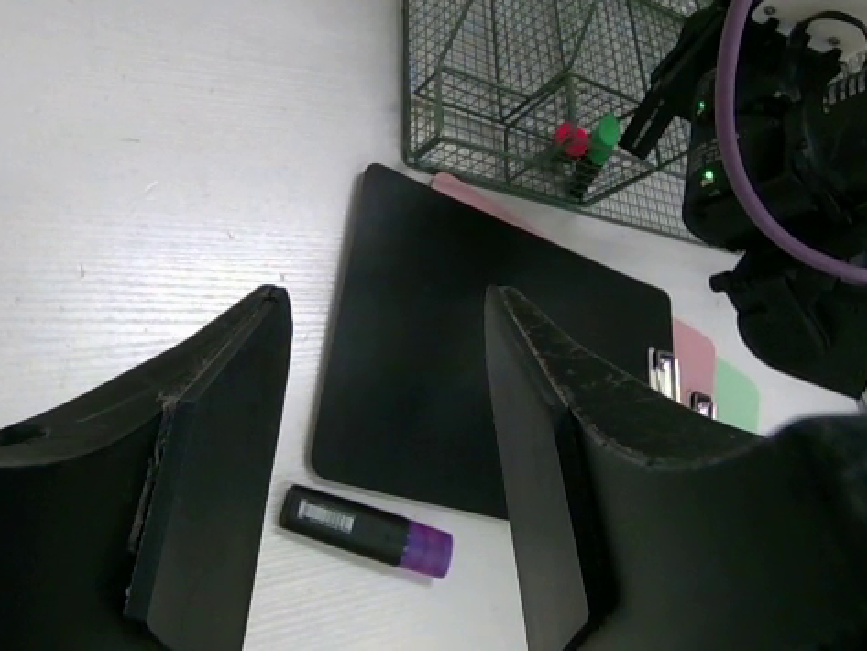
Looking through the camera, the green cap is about 20 inches away.
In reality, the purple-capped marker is 1 inch wide.
